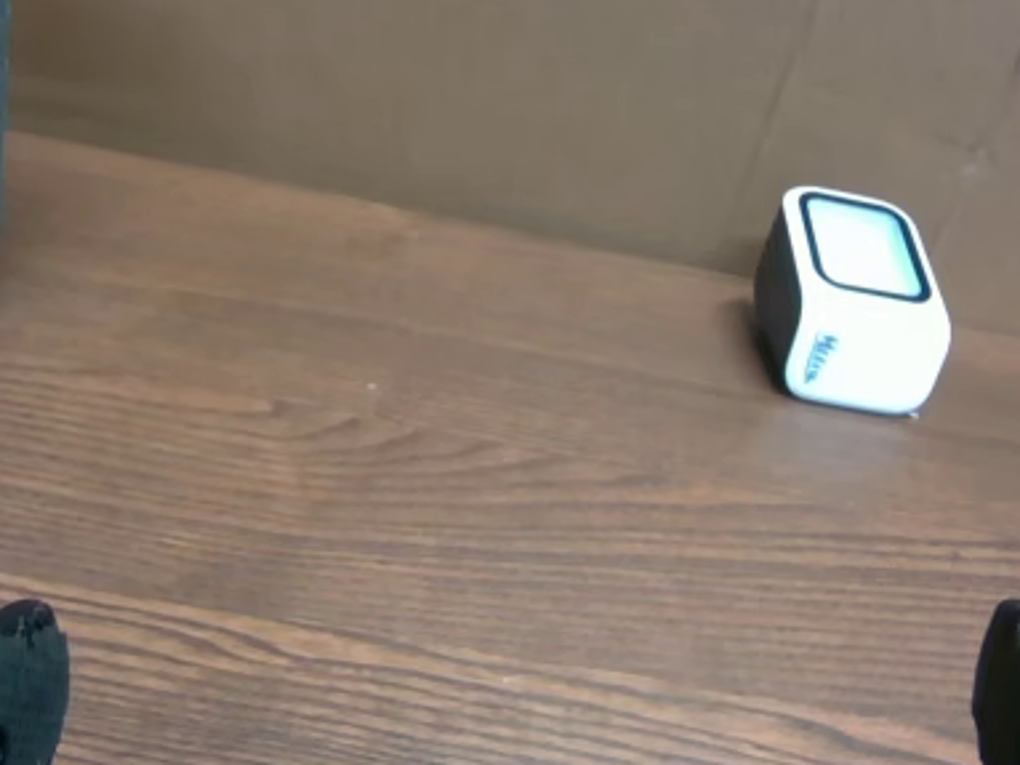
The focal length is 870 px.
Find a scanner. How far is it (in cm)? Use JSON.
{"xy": [858, 302], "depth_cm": 47.5}
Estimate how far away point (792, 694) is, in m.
0.312
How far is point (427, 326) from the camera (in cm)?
48.4
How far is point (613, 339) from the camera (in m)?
0.514
